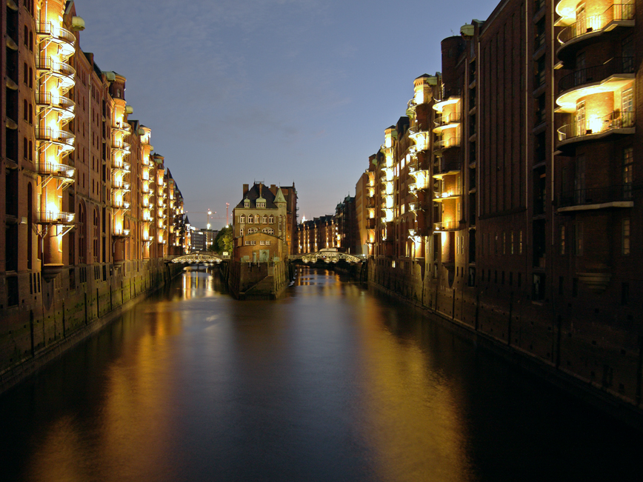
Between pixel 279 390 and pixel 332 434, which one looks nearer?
pixel 332 434

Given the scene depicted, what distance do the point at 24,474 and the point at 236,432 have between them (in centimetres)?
658

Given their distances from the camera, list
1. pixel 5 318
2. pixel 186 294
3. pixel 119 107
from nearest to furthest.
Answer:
pixel 5 318, pixel 119 107, pixel 186 294

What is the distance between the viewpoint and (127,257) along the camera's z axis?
190 ft

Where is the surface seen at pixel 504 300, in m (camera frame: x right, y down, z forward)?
(10.17, 3.33, 29.75)

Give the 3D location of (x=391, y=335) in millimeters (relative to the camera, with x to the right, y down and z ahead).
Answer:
(5083, 6893, 38757)

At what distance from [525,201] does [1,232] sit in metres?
25.3

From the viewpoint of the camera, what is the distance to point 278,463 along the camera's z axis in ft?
53.0

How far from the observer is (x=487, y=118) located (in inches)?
1353

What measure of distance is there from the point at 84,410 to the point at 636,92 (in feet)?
75.7

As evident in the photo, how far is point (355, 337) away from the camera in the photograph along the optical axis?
1502 inches

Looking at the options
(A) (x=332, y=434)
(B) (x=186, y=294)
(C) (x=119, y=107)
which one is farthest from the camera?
(B) (x=186, y=294)

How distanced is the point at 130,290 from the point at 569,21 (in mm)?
49804

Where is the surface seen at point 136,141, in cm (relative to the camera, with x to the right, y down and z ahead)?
(-2434, -1317, 6944)

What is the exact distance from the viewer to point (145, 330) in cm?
4050

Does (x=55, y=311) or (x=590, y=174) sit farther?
(x=55, y=311)

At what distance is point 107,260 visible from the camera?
158 feet

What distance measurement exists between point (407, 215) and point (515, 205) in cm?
3219

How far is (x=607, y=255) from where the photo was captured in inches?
763

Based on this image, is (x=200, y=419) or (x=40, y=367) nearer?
(x=200, y=419)

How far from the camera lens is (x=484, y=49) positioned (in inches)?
1369

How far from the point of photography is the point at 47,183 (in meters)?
29.4

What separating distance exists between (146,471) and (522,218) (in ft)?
71.3
